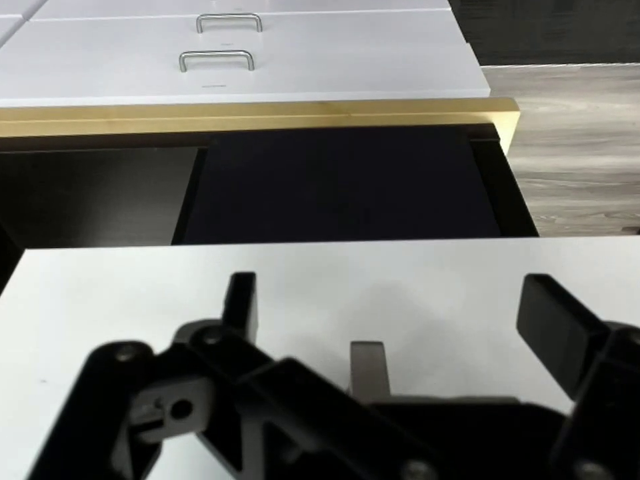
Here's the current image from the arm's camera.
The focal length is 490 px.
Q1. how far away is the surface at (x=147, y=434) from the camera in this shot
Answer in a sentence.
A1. Seen from the camera, the surface at (x=147, y=434) lies at a depth of 0.109 metres.

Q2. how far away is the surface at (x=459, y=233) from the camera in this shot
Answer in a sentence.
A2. Seen from the camera, the surface at (x=459, y=233) lies at a depth of 0.490 metres.

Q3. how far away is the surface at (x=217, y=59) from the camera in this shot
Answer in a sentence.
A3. Seen from the camera, the surface at (x=217, y=59) lies at a depth of 0.756 metres.

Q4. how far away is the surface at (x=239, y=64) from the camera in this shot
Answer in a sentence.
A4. Seen from the camera, the surface at (x=239, y=64) lies at a depth of 0.744 metres.

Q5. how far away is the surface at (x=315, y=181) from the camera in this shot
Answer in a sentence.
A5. Seen from the camera, the surface at (x=315, y=181) lies at a depth of 0.554 metres.

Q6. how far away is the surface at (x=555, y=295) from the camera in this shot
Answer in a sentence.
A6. Seen from the camera, the surface at (x=555, y=295) lies at a depth of 0.144 metres.

